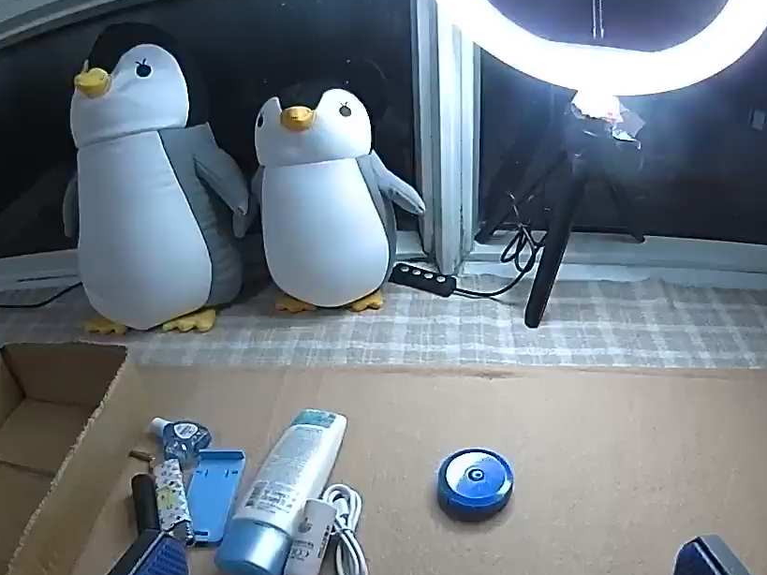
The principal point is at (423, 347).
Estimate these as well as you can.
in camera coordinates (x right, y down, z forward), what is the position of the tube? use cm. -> (-8.9, 7.7, 35.3)
